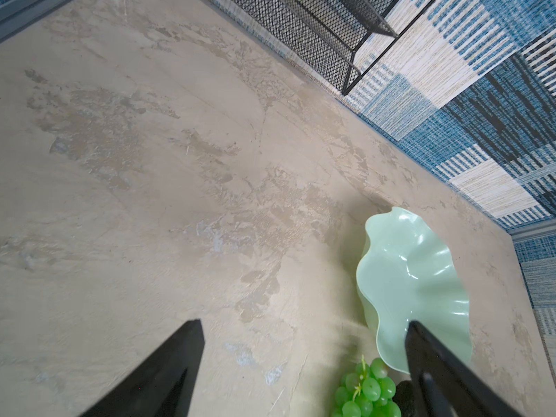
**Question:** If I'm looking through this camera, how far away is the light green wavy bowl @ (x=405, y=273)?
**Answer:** 0.403 meters

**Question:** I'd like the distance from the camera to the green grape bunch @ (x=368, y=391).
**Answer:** 0.242 meters

